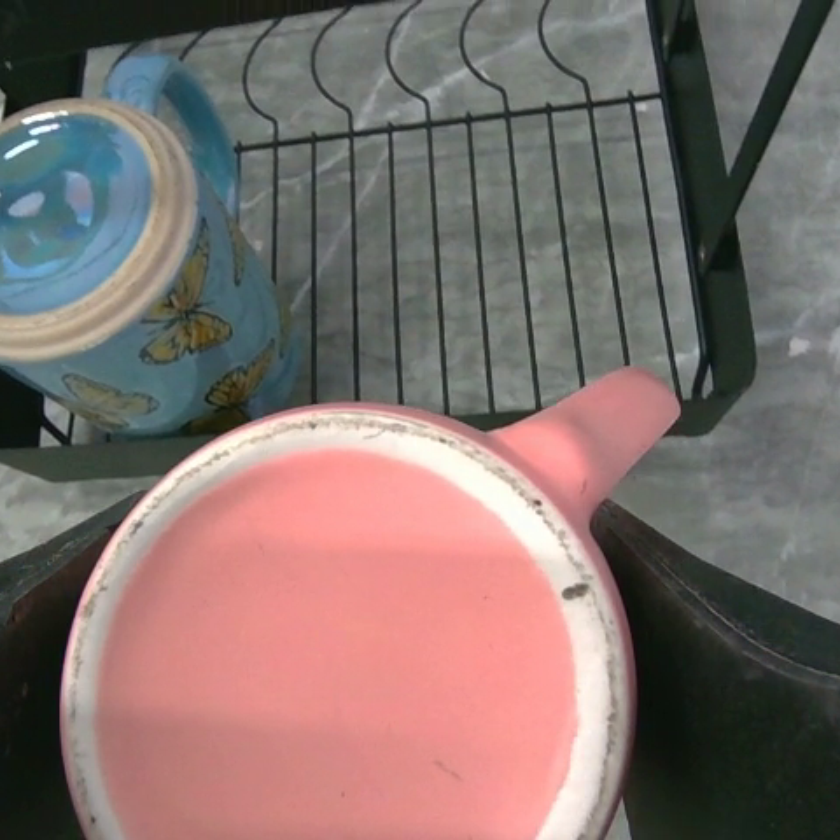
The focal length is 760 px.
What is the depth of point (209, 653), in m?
0.081
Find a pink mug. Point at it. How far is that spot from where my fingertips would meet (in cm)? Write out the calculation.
Where the fingertips would meet: at (372, 512), depth: about 14.9 cm
Pink mug: at (349, 672), depth: about 8.0 cm
Ahead = object depth - fingertip depth = 8.0 - 14.9 = -6.9 cm
Right of the fingertips: about 0.0 cm
Down from the fingertips: about 0.8 cm
Total distance = sqrt(ahead^2 + right^2 + down^2) = sqrt((-6.9)^2 + 0.0^2 + 0.8^2) = 6.9 cm
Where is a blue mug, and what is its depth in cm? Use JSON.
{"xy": [91, 270], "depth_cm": 20.0}
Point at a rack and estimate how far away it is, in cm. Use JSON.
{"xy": [489, 226], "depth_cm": 34.4}
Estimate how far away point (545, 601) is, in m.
0.079
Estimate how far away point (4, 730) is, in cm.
8.8
